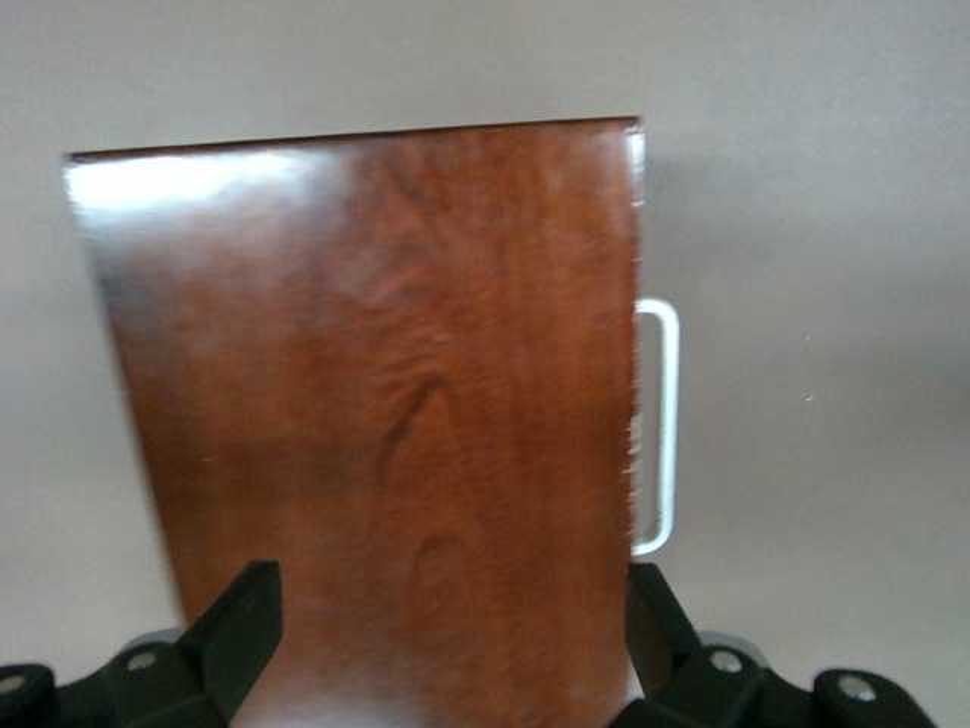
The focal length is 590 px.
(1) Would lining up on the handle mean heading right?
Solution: yes
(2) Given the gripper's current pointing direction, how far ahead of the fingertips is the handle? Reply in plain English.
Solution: The along-axis distance from the fingertips to the handle works out to 13.9 inches.
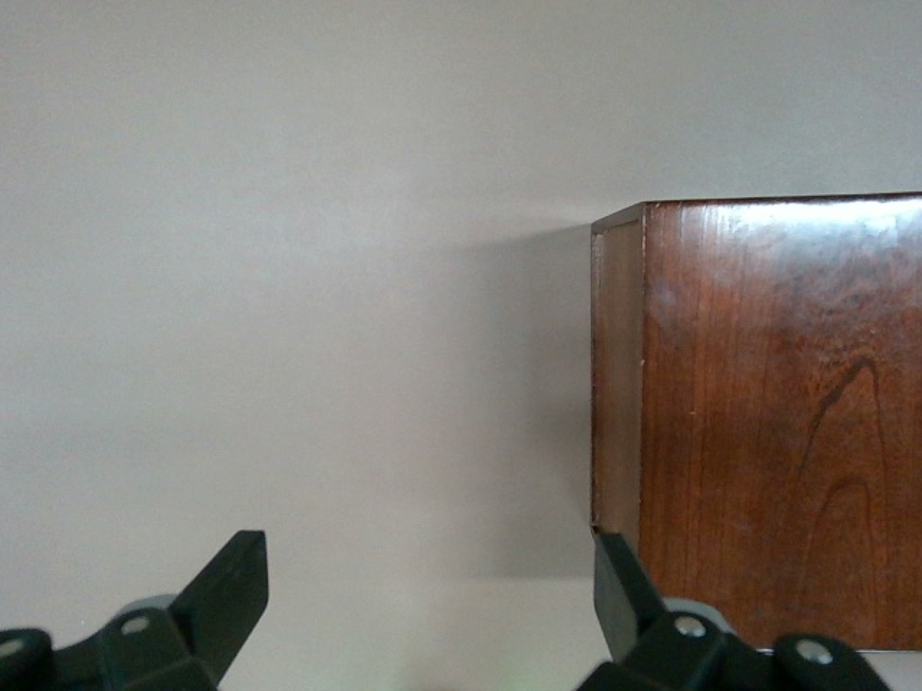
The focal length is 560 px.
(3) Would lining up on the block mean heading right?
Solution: yes
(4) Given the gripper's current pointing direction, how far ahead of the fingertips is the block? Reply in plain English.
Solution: The along-axis distance from the fingertips to the block works out to 9.3 inches.
